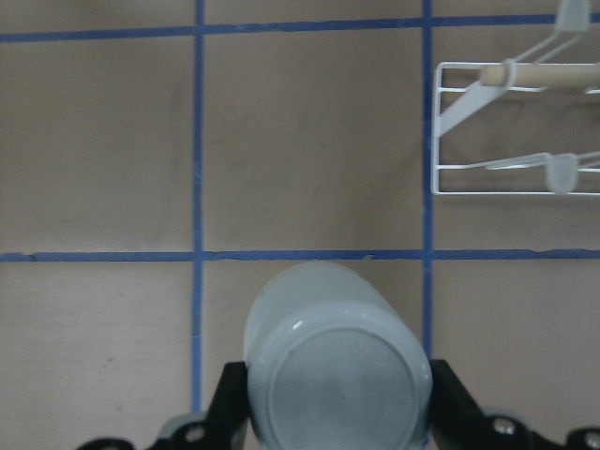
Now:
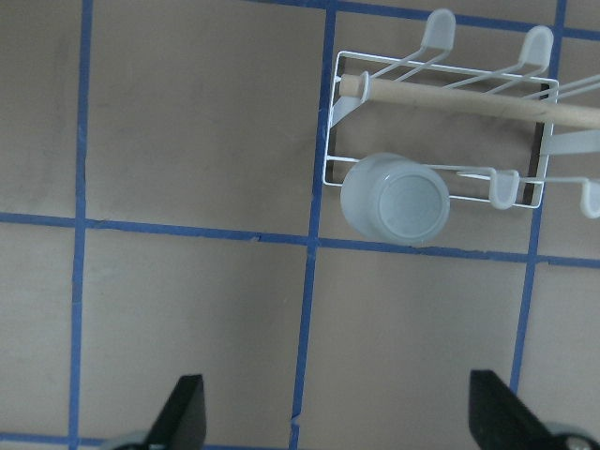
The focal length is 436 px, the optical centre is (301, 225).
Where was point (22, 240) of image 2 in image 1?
[144, 277]
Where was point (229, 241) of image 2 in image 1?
[343, 262]
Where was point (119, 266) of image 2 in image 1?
[237, 296]
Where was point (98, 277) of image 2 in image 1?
[217, 308]
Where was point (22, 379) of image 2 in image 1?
[147, 418]
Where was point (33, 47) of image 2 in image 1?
[148, 95]
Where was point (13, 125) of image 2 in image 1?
[133, 168]
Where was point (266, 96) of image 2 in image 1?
[369, 115]
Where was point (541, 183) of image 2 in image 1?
out of view
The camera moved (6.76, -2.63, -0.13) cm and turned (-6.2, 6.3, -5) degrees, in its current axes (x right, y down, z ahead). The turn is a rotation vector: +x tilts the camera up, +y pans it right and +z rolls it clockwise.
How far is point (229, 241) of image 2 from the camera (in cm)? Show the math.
Same point in image 1: (343, 262)
Lens distortion: small
With the camera's turn undone = (343, 262) rotated by (6.2, -6.3, 5) degrees = (294, 216)
Disparity in x = 294 − 229 = 65 px
Pixels from centre = 294 − 301 = -7 px
Depth = (focal length × move right − pixels from centre × move ahead) ÷ disparity = (436 × 6.76 − (-7) × (-0.13)) ÷ 65 = (2947.36 − 0.91) ÷ 65 = 2946.45 ÷ 65 = 45.3 cm
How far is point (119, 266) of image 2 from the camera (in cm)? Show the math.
Same point in image 1: (237, 296)
Lens distortion: small
With the camera's turn undone = (237, 296) rotated by (6.2, -6.3, 5) degrees = (184, 241)
Disparity in x = 184 − 119 = 65 px
Pixels from centre = 184 − 301 = -117 px
Depth = (focal length × move right − pixels from centre × move ahead) ÷ disparity = (436 × 6.76 − (-117) × (-0.13)) ÷ 65 = (2947.36 − 15.21) ÷ 65 = 2932.15 ÷ 65 = 45.1 cm
